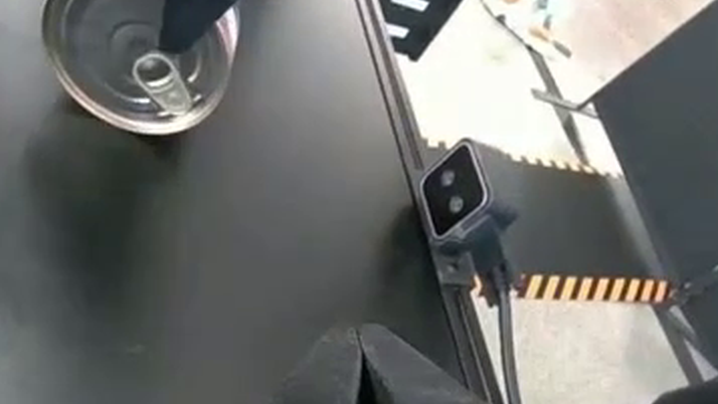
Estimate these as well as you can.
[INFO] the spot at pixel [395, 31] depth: 79.0 cm
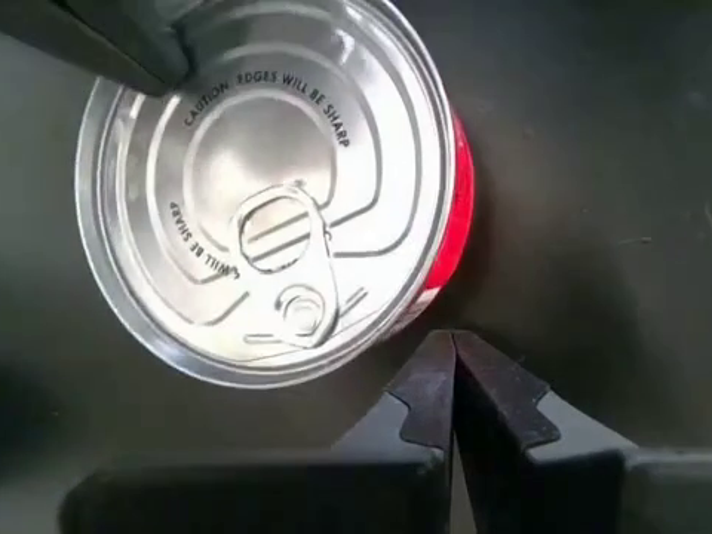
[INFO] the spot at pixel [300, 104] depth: 10.2 cm
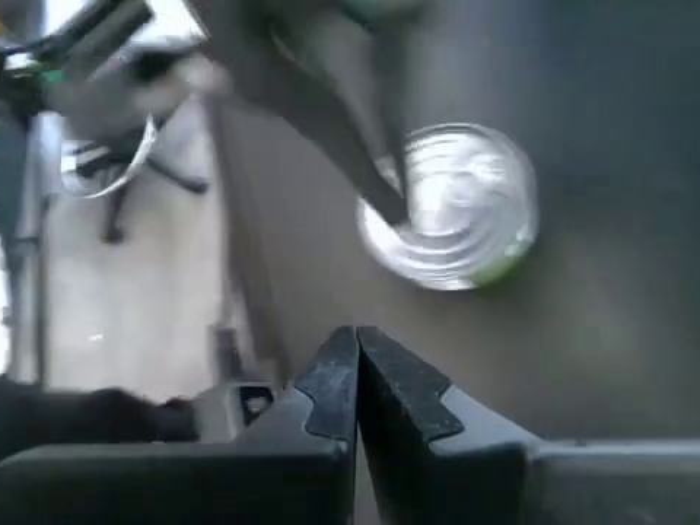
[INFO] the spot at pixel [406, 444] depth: 6.7 cm
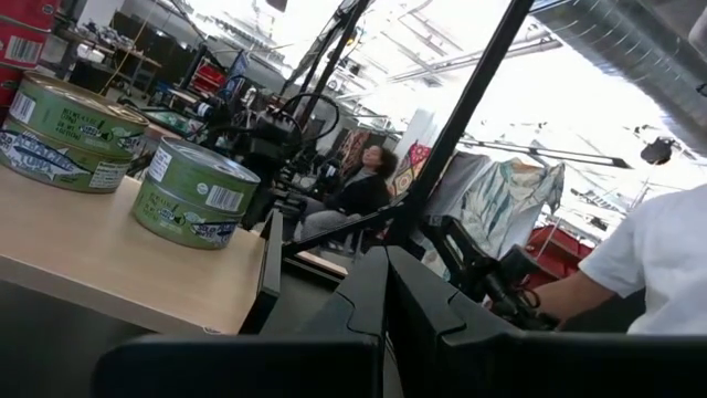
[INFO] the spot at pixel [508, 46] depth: 75.0 cm
